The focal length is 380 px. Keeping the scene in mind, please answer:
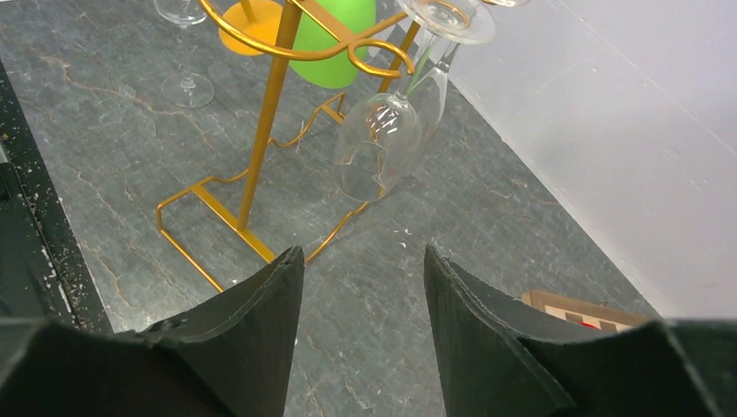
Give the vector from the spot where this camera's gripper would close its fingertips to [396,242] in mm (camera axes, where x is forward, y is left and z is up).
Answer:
(389, -44, -30)

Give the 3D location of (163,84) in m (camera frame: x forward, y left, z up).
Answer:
(0.551, 0.300, 0.185)

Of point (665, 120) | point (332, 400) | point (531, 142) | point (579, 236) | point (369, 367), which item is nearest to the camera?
point (332, 400)

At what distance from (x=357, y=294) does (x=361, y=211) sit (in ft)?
0.413

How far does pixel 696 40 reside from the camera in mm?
500

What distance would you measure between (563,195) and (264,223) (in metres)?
0.555

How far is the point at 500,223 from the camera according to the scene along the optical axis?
2.052 ft

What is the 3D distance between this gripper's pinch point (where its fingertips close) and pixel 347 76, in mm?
288

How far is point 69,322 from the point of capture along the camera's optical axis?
0.363 metres

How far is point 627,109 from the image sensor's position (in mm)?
588

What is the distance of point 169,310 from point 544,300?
1.603ft

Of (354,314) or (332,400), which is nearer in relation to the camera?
(332,400)

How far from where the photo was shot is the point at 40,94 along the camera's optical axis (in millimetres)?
480

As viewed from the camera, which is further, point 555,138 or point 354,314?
point 555,138

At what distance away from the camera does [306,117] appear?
609mm

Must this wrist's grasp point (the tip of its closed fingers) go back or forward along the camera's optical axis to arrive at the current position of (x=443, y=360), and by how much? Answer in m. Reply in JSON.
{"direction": "back", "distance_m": 0.038}

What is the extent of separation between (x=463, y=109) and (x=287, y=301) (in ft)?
2.376

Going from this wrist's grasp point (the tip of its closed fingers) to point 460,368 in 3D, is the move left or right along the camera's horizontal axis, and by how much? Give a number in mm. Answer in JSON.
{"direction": "right", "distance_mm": 24}

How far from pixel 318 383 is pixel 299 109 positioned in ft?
1.355

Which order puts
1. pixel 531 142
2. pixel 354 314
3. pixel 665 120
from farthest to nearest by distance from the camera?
pixel 531 142 → pixel 665 120 → pixel 354 314

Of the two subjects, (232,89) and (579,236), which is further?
(579,236)

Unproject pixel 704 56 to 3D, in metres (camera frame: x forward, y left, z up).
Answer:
(0.500, -0.453, 0.207)

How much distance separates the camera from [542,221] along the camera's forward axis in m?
0.661

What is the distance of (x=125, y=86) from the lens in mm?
528

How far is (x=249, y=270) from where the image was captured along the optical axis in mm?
449

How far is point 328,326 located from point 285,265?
1.143 feet

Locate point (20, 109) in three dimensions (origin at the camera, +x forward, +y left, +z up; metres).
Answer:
(0.461, 0.429, 0.124)
